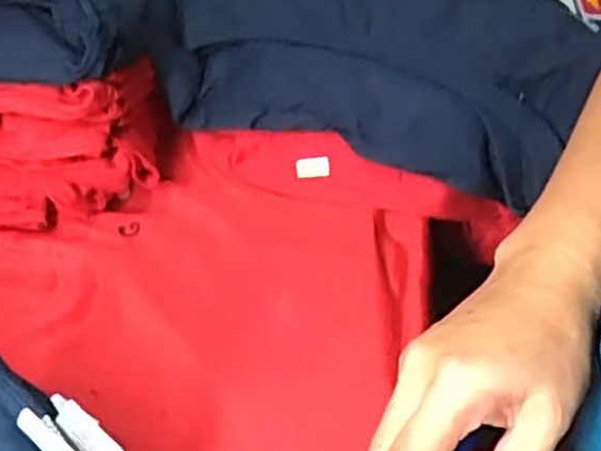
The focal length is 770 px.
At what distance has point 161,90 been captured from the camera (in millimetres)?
518

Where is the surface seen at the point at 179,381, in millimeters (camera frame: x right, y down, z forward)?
(-70, 90, 439)

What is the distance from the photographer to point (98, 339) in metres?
0.453

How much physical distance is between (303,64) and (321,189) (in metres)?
0.083

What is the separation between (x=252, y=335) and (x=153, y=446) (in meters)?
0.088

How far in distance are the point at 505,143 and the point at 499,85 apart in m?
0.038

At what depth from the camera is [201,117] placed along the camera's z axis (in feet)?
1.752

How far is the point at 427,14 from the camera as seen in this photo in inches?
20.47

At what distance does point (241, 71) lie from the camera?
1.738ft

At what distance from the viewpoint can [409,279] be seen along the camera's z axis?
0.481 m

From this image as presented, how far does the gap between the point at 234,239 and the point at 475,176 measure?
0.526 feet

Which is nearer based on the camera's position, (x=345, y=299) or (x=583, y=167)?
(x=583, y=167)

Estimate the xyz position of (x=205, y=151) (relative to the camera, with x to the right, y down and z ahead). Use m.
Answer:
(-0.067, -0.052, 0.541)

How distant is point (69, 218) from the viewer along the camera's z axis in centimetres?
49.9

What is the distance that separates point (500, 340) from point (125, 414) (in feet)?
0.704

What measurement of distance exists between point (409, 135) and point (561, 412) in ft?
0.745

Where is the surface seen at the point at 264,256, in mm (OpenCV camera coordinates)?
(-23, 20, 495)

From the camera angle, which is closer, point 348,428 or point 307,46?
point 348,428

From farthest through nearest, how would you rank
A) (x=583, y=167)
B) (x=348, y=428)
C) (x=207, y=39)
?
(x=207, y=39) > (x=348, y=428) > (x=583, y=167)

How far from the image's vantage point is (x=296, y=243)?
1.642 ft

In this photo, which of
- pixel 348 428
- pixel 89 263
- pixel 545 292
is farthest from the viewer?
pixel 89 263

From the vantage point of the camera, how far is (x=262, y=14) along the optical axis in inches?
20.58

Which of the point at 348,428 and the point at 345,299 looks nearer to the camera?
the point at 348,428
